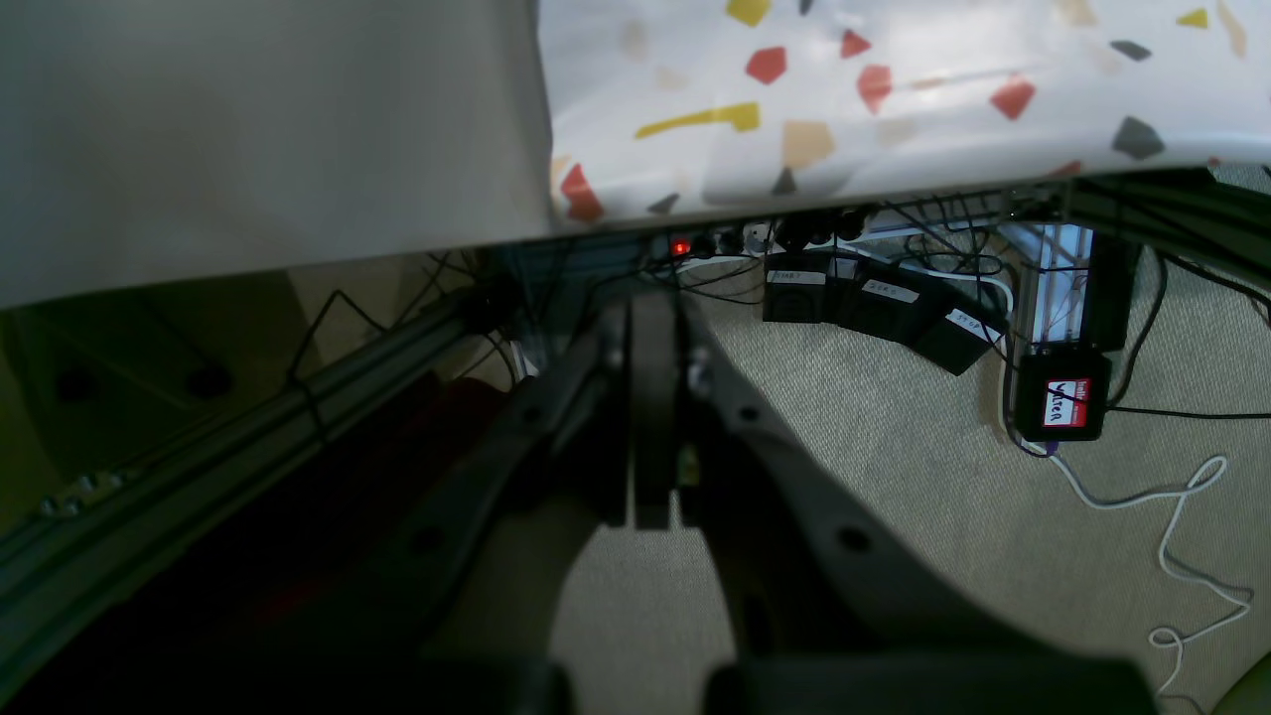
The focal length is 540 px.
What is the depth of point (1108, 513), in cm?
89.6
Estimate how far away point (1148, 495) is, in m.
0.872
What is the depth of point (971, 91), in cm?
11.7
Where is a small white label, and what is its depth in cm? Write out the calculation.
Position in the image: (876, 286)
Endpoints: (865, 284), (918, 298)
Size in pixels = √((918 - 865)² + (298 - 284)²) = 55 px
Actual size ≈ 7.9 cm
Depth = focal length × actual size / size in pixels = 540 × 7.9 / 55 = 77.6 cm
